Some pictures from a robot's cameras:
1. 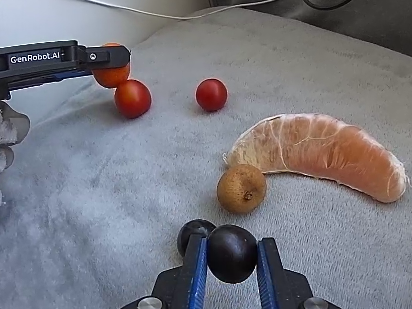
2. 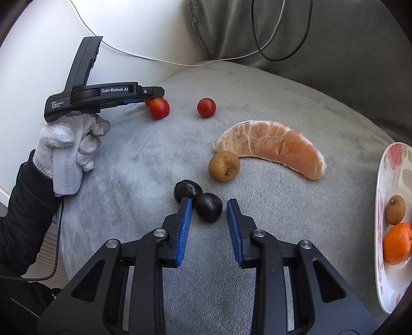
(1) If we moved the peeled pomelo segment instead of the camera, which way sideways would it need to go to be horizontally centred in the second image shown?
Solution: Left
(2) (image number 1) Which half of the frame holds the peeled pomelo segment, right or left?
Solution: Right
